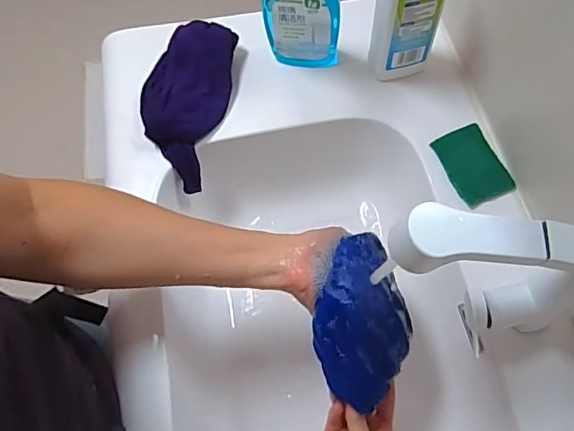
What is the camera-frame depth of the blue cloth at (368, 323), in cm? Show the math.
Edge pixels: (335, 247), (384, 397)
Real span across the line of sight ≈ 15.8 cm
Apparent span = √((384 − 335)² + (397 − 247)²) = 158 px
Focal length ≈ 500 px
Depth = focal length × real span / apparent span = 500 × 15.8 / 158 = 50.0 cm
